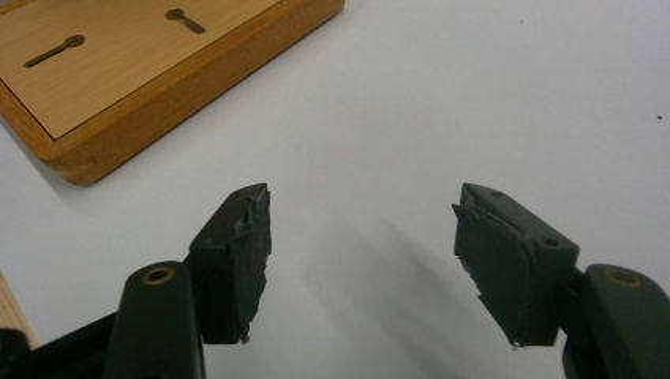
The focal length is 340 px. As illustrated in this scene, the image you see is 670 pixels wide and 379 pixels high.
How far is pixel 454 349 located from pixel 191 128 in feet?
0.460

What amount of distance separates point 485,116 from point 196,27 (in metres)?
0.142

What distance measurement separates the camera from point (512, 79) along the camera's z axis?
16.8 centimetres

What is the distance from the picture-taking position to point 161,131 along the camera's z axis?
153 millimetres

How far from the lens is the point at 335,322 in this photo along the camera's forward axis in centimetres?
11.4

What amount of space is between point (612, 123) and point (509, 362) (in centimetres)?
11.8

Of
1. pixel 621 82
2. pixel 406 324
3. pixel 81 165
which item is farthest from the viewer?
pixel 621 82

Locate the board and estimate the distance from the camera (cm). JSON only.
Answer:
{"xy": [158, 78], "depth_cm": 14.6}

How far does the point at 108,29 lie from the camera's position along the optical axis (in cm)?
16.5

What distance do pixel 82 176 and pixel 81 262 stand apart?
3.5 cm

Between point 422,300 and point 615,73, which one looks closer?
point 422,300

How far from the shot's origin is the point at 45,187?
0.474 ft

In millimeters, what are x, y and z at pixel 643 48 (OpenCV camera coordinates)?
(161, -74, 177)

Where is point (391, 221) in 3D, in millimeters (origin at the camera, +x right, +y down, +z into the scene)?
(22, 12, 131)

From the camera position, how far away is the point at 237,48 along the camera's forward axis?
0.519 ft

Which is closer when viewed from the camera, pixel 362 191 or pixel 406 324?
pixel 406 324

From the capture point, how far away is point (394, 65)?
176mm

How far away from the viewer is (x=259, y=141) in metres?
0.154
